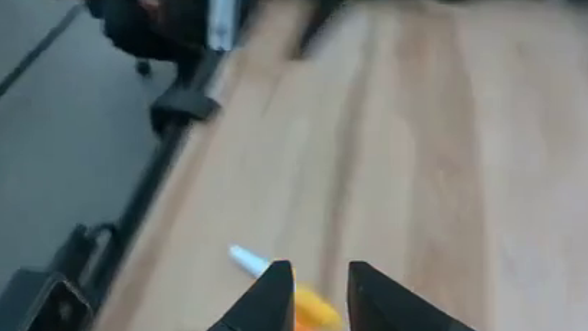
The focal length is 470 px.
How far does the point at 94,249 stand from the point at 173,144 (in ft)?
0.36

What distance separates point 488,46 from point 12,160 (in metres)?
1.68

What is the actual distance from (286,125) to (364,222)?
0.11 meters

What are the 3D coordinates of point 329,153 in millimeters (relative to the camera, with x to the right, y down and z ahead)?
(27, -9, 360)

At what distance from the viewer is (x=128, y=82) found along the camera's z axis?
1862 mm

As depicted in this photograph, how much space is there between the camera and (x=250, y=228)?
0.32 m

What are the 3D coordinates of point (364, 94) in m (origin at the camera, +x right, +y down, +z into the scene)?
(0.059, -0.060, 0.403)

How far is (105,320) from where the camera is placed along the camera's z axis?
27.9cm

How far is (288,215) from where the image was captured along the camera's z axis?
1.055 feet

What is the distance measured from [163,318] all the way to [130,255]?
0.06 m

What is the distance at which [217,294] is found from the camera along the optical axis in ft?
0.93

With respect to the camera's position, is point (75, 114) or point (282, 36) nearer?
point (282, 36)

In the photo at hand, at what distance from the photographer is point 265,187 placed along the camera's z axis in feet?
1.12

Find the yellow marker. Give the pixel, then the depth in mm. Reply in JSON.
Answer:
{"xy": [317, 311], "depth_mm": 263}

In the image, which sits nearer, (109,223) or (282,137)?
(109,223)

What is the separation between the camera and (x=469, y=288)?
10.73 inches

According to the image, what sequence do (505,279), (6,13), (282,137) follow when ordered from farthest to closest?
(6,13) → (282,137) → (505,279)

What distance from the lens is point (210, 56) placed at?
464 millimetres
